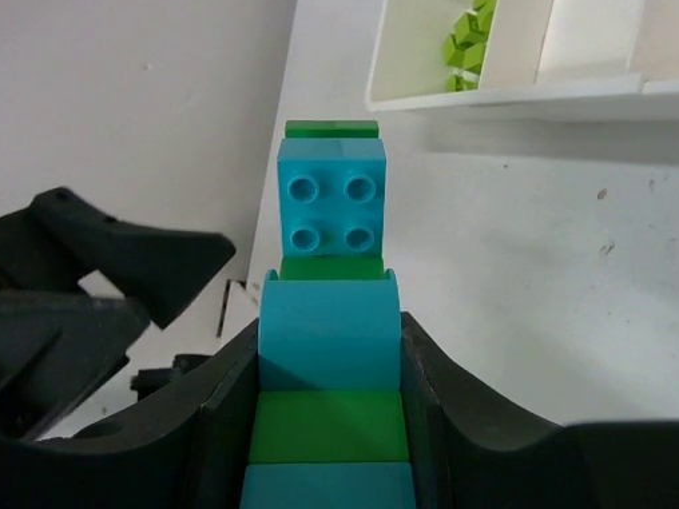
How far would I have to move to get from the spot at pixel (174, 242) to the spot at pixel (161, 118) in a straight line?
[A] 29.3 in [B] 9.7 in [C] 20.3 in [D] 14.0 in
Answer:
C
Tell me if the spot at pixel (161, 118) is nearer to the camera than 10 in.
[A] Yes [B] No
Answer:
B
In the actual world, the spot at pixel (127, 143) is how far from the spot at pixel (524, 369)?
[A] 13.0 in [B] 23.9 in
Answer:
B
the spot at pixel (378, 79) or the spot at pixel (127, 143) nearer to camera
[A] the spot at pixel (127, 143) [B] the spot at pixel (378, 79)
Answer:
B
